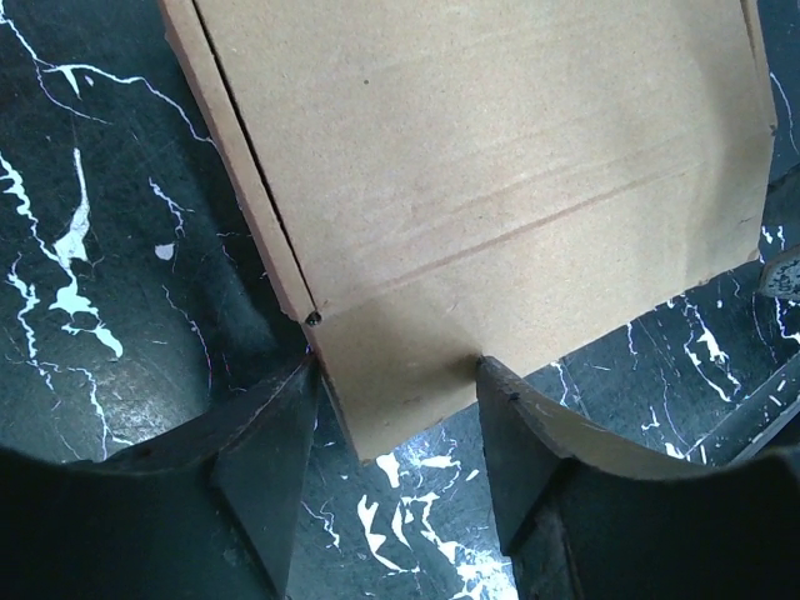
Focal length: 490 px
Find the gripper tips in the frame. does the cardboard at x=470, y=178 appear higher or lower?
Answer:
higher
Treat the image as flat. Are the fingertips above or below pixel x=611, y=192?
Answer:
below
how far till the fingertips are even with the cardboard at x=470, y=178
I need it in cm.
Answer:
about 3.0 centimeters
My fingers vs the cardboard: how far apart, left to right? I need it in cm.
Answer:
2.0 centimeters right
